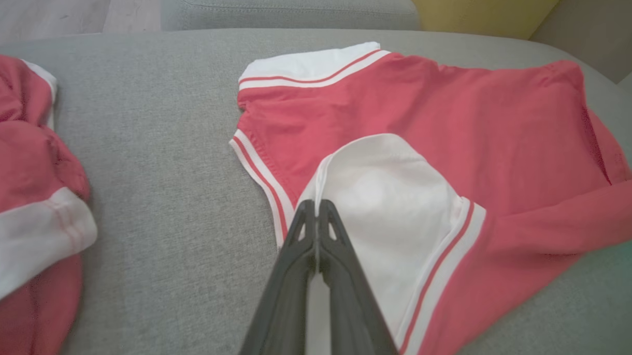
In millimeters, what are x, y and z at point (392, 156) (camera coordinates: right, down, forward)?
(45, -12, 150)

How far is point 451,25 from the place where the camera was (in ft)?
1.94

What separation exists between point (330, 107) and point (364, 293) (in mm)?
173

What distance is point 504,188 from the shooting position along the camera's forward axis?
210mm

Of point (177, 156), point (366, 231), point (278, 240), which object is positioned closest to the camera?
point (366, 231)

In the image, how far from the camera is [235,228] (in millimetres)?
159

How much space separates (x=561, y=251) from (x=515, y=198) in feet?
0.16

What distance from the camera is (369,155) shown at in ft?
0.48

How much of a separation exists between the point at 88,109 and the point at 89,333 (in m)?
0.17

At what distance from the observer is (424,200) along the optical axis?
0.15m

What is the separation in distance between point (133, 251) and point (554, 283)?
29.3 cm

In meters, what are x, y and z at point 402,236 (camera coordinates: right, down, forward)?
(0.048, 0.033, 0.138)

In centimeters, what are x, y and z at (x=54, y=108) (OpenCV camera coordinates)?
(-21.0, -5.5, 19.4)

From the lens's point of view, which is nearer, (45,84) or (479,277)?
(479,277)

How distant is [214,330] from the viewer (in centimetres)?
12.9

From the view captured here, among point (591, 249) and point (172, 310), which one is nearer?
point (172, 310)

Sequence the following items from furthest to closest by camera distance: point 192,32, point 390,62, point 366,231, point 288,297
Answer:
point 192,32, point 390,62, point 366,231, point 288,297

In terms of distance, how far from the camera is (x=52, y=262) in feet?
0.34

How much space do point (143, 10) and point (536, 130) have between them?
4.551ft

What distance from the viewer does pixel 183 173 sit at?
175 millimetres

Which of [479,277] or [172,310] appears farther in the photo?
[479,277]

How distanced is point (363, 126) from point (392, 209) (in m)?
0.10

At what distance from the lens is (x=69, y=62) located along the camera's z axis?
0.23 metres
